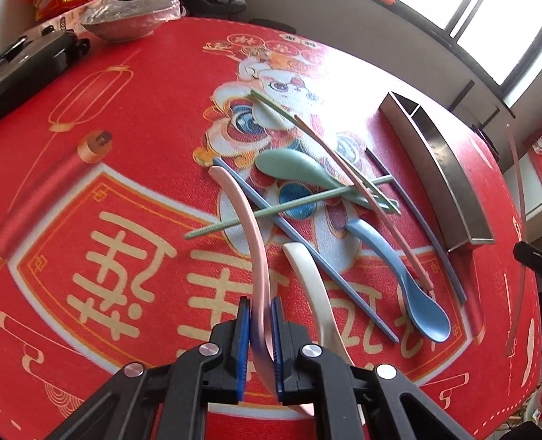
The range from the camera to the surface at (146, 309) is 13.9 cm.
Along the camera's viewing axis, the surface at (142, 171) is 18.8 cm out.
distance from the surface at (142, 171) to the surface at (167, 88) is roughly 13.9 cm
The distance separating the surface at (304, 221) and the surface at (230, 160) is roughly 8.5 cm.
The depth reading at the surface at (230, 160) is 21.6 cm.
